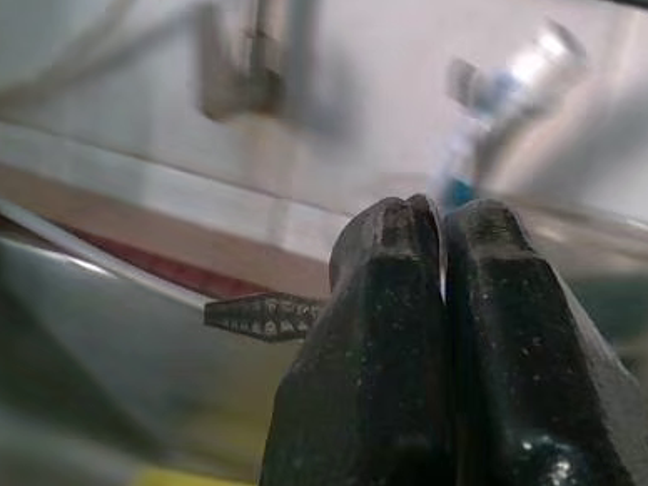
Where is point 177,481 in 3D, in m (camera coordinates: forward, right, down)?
(0.442, -0.091, 0.150)

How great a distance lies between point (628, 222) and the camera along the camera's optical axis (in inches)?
15.41

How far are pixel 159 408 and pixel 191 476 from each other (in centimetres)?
4.8

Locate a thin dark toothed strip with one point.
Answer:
[264, 318]

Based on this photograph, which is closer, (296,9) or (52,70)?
(296,9)

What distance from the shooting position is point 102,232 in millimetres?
471

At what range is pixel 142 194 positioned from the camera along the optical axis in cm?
51.7

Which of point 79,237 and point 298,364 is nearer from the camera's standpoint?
point 298,364

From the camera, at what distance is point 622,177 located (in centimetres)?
39.4

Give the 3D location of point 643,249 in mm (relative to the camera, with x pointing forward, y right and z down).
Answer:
(317, 157, 3)

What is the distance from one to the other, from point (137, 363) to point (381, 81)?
0.792 feet

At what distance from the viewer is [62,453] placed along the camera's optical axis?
1.540ft

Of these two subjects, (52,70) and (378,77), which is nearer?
(378,77)

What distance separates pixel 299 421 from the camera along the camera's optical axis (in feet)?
0.208

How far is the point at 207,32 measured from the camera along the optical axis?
15.09 inches

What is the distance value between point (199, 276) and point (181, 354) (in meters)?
0.050

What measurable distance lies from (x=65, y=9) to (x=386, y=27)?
0.242m

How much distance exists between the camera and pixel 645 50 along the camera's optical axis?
1.210ft
